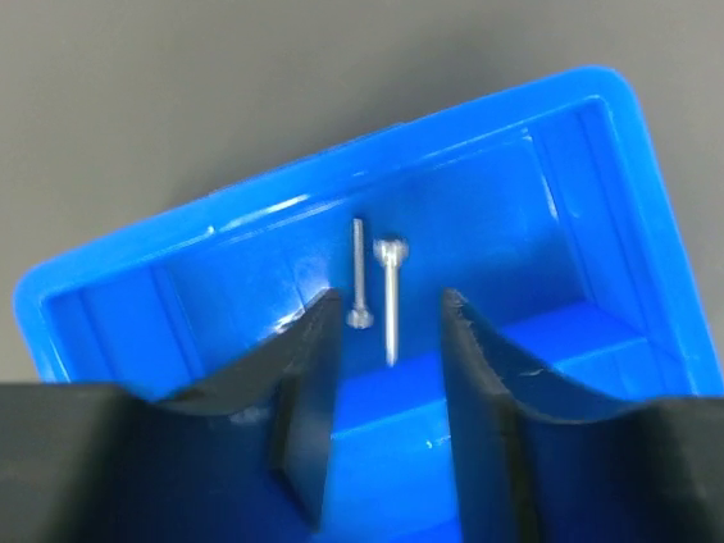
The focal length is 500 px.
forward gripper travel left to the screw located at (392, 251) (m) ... 0.057
